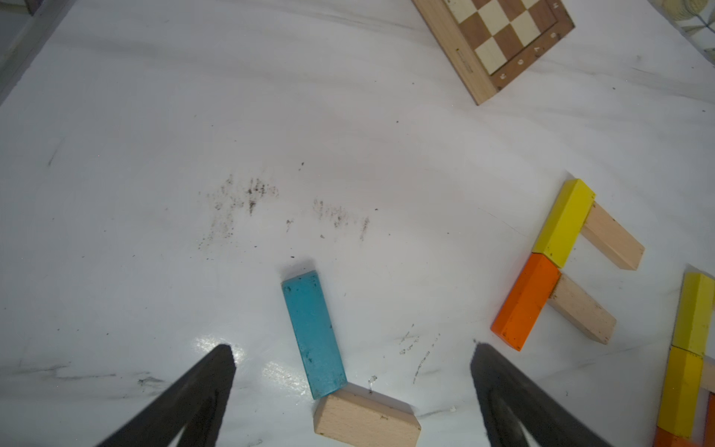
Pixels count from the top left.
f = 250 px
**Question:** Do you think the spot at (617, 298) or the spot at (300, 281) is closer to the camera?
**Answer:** The spot at (300, 281)

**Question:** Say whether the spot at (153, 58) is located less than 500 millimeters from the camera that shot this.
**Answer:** Yes

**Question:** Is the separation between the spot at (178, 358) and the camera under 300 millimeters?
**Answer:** Yes

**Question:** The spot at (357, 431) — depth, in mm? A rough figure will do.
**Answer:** About 205 millimeters

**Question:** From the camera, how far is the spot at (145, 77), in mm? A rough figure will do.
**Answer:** About 195 millimeters

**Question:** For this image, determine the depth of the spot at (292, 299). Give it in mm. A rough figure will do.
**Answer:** About 197 millimeters

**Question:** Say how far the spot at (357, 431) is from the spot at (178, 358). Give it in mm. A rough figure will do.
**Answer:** About 151 millimeters

